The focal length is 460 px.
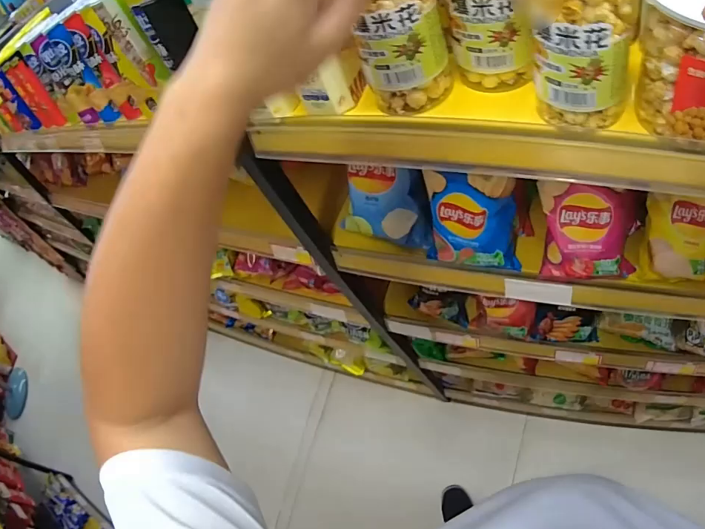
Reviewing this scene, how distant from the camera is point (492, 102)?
397mm

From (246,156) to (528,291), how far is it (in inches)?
16.33

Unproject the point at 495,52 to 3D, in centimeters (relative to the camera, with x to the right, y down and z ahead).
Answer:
(12.0, -18.9, 35.9)

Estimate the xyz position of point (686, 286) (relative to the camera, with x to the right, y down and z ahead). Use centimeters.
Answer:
(43.5, 3.9, 48.6)

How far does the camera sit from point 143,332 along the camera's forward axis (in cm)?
24.8

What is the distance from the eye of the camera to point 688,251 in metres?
0.448

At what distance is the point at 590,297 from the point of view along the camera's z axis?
566 mm

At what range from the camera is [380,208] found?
2.097 feet

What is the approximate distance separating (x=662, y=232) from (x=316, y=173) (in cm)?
54.7

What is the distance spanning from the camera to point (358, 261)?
2.410ft

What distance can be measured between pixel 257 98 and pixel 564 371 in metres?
1.021

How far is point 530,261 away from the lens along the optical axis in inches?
24.57

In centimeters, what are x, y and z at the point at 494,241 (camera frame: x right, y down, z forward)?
(18.0, -2.9, 56.0)

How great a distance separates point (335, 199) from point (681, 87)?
2.113 feet

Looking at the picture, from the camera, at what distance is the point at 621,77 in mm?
298

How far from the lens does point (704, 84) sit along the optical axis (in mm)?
235
